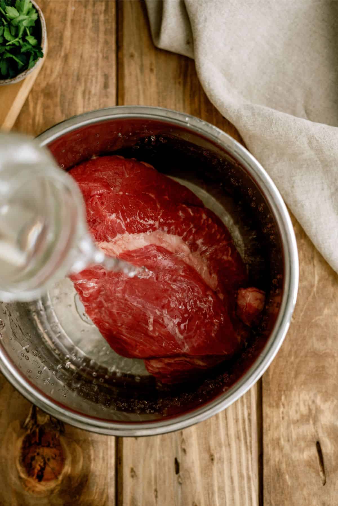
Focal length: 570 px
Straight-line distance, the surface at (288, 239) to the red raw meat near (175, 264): 9.7 centimeters.
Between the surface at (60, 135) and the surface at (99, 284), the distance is 11.9 centimeters.
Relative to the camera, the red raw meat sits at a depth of 45.4 centimeters.
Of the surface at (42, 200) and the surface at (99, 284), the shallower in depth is the surface at (42, 200).
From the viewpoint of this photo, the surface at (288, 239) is 40.1 centimeters away.
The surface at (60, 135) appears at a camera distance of 41.0 centimeters.
